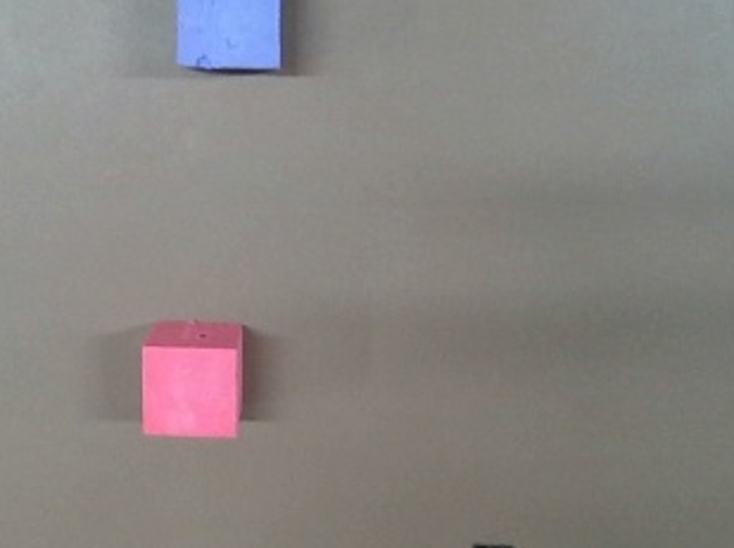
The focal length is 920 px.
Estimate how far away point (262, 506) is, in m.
0.652
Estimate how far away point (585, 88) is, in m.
0.594
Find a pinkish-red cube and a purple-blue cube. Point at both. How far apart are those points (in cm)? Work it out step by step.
Pinkish-red cube: at (193, 359), depth ≈ 57.3 cm
Purple-blue cube: at (226, 1), depth ≈ 53.3 cm
Offset in the image plane ≈ 21.3 cm
Depth offset = 57.3 - 53.3 = 4.0 cm
Straight-line distance = sqrt(offset in the image plane^2 + depth offset^2) = sqrt(21.3^2 + 4.0^2) = 21.7 cm
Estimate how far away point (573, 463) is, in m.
0.638
